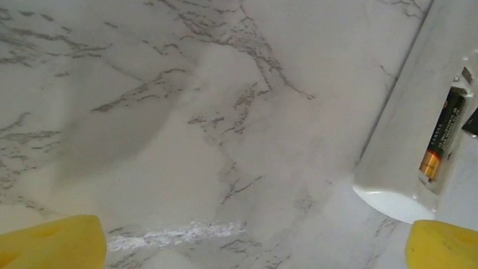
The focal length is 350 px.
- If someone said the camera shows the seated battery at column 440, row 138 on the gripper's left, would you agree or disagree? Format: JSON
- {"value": "disagree"}
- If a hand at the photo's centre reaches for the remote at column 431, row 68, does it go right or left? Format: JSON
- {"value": "right"}
